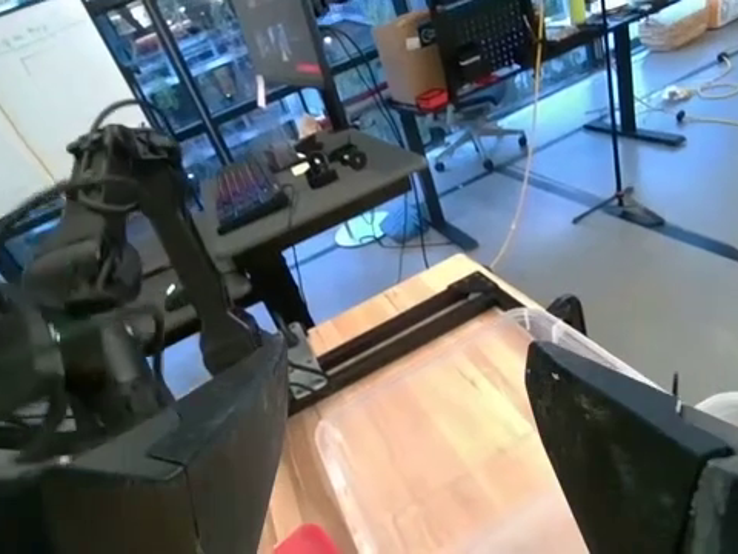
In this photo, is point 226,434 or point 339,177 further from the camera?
point 339,177

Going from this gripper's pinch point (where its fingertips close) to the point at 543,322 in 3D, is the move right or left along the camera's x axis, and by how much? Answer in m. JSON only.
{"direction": "right", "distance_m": 0.161}

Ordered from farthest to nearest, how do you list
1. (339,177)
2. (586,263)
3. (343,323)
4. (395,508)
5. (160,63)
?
(160,63) > (586,263) > (339,177) > (343,323) > (395,508)

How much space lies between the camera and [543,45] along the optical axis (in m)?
2.390

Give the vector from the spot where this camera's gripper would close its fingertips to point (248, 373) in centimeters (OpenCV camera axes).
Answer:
(-3.2, -0.2, -2.1)

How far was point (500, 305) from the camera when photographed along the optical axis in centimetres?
75.7

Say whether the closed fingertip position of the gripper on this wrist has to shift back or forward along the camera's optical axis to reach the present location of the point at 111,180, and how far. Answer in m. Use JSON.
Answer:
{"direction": "forward", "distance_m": 0.338}

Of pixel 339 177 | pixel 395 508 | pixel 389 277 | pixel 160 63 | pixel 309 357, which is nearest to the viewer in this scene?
pixel 395 508

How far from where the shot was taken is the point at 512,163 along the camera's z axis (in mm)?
3432

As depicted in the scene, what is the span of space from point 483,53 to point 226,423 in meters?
2.466

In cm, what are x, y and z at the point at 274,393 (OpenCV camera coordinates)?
(-1.7, 2.1, 9.1)

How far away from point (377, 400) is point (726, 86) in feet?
12.529

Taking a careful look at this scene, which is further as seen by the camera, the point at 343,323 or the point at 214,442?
the point at 343,323

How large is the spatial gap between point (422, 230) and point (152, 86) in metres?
1.966

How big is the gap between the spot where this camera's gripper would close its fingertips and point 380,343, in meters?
0.673

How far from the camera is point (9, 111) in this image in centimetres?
268.6

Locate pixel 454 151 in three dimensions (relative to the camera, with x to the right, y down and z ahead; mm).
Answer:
(644, -946, 3768)

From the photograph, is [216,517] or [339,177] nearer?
[216,517]

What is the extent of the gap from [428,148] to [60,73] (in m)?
2.382

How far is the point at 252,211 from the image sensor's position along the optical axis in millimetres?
1011

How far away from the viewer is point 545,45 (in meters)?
2.398

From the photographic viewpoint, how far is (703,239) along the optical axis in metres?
2.133

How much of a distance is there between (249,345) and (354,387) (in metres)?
0.176

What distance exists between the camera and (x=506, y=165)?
3.434m

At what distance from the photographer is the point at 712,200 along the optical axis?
234.4cm

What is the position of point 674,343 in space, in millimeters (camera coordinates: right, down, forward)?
(1064, 234, 1724)

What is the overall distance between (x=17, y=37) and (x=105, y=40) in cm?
41.3
